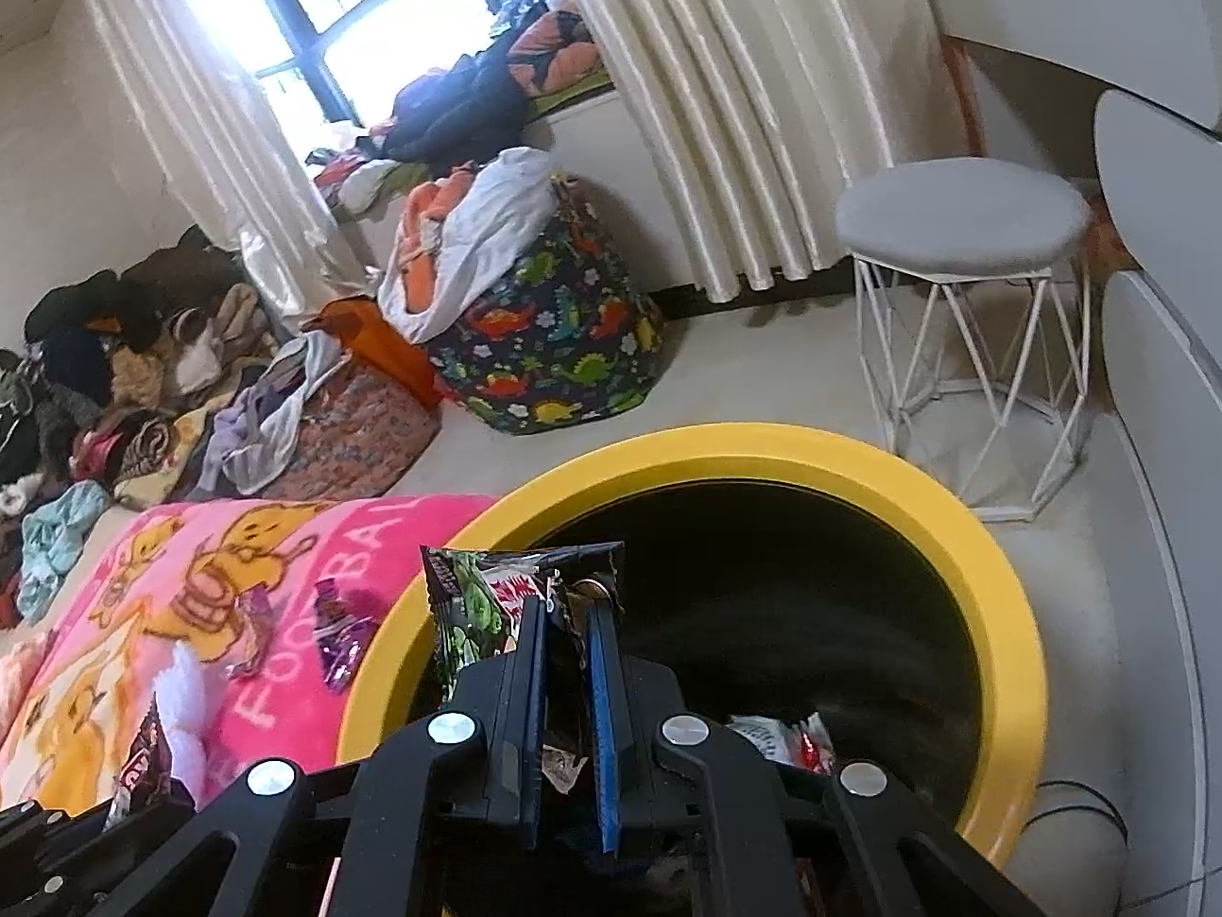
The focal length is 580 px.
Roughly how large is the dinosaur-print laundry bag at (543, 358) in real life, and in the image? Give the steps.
Real size ≈ 49.4 cm
Endpoints: (491, 425), (621, 261)
Apparent size = √((621 − 491)² + (425 − 261)²) = 209 px
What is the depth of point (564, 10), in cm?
104.1
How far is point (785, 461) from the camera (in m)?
0.25
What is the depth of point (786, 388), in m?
1.12
